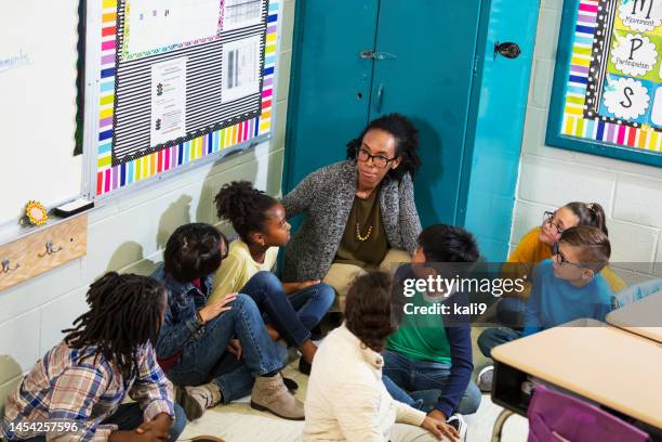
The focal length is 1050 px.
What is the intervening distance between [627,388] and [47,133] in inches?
66.8

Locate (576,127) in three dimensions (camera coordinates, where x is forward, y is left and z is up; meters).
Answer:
(4.27, -1.00, 0.38)

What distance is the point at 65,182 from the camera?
10.1 feet

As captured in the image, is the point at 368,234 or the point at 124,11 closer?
the point at 124,11

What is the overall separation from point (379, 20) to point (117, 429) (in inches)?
76.0

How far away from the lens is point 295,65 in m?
4.20

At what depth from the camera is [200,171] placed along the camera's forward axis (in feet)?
12.3

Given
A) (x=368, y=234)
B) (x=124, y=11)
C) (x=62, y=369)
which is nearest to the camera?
(x=62, y=369)

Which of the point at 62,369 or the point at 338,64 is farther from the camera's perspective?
the point at 338,64

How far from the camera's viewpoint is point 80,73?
3.02 metres

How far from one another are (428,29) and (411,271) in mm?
1058

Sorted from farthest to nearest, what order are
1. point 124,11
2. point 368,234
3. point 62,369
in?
point 368,234, point 124,11, point 62,369

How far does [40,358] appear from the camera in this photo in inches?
125

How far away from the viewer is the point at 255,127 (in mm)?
4023

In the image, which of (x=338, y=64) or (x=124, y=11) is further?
(x=338, y=64)

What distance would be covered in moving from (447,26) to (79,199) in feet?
5.08

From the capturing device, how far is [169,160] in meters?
3.53

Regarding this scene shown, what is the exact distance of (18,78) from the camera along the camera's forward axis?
9.19ft

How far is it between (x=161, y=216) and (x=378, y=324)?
1263mm

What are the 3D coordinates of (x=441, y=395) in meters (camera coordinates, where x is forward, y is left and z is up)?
(3.11, -0.33, -0.52)

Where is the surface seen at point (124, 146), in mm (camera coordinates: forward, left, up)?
(3289, 644, 232)

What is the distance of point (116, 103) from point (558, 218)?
62.6 inches

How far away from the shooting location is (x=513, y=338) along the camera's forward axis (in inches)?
147
